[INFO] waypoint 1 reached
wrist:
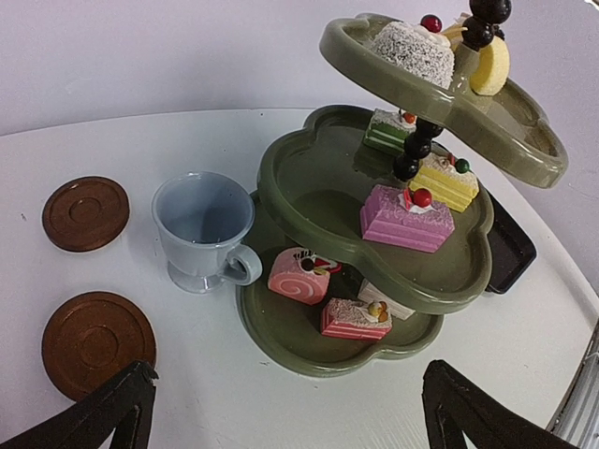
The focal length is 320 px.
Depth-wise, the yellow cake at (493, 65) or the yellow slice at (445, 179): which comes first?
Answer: yellow cake
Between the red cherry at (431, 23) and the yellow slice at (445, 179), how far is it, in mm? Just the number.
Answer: 144
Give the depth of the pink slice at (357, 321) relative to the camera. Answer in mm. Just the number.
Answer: 289
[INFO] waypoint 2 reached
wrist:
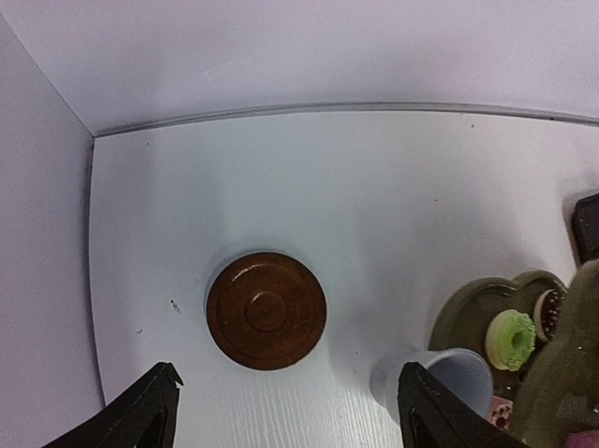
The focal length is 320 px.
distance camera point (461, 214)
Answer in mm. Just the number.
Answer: 342
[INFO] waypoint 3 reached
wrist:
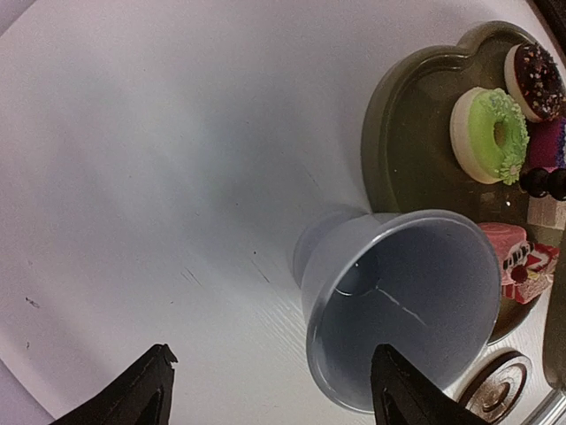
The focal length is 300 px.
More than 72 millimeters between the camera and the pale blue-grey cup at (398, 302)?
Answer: yes
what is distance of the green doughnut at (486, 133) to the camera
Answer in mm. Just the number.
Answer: 161
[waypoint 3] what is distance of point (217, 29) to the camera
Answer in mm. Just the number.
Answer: 171
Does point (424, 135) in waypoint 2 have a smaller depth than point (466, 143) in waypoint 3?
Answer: no
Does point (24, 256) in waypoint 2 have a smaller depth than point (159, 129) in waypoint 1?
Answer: yes
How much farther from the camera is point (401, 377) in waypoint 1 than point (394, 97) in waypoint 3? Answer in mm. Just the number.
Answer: 125
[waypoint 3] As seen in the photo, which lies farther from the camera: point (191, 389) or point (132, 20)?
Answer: point (191, 389)
